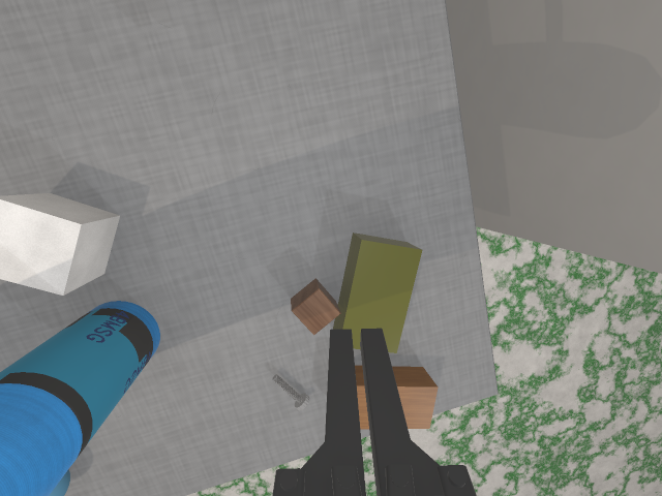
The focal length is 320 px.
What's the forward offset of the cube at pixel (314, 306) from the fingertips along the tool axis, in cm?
Approx. 9.2cm.

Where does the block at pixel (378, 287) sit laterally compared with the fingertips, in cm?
Probably 2.7cm to the right.

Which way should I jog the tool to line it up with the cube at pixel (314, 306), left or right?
My answer: left.

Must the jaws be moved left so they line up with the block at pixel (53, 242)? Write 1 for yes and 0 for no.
1

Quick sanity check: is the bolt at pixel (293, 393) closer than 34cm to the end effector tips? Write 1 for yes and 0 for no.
1

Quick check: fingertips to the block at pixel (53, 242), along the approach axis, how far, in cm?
Estimated 7.5cm.

